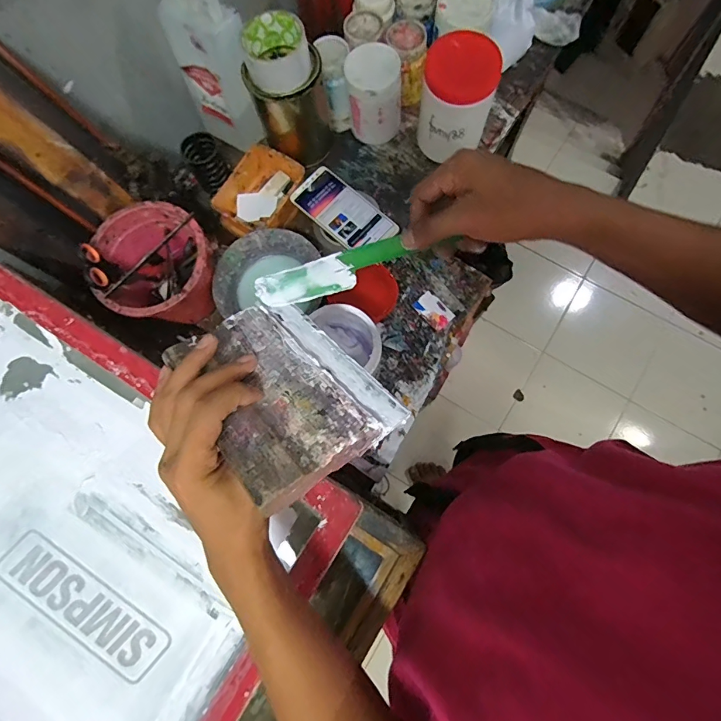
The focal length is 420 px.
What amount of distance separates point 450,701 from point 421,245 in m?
0.310

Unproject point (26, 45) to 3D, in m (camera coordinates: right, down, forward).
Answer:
(-0.401, -0.377, 0.505)

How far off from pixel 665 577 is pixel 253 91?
2.203ft

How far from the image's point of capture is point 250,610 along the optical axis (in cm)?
29.7

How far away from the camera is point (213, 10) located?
1.697 feet

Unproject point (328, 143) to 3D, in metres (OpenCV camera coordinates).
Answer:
(-0.053, -0.357, 0.693)

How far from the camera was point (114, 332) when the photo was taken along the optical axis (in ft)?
2.045

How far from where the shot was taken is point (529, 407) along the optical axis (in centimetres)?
135.0

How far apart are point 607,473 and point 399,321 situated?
1.327ft

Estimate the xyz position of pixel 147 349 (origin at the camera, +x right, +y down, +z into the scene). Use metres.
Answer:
(-0.315, -0.016, 0.622)

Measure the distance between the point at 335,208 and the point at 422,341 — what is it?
23.4cm

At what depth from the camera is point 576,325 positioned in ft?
4.742

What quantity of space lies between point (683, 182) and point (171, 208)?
5.604ft

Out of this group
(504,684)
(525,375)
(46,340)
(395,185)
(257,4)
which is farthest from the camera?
(525,375)

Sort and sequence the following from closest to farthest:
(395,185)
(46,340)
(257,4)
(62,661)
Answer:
(62,661) → (46,340) → (395,185) → (257,4)

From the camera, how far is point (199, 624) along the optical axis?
429mm

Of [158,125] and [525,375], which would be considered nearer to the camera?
[158,125]

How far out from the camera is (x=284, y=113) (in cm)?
61.2

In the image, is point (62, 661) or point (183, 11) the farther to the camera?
point (183, 11)

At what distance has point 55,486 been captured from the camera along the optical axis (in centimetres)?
44.9

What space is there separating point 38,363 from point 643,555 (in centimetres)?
57.8

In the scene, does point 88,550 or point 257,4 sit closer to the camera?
point 88,550

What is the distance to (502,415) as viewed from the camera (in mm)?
1348
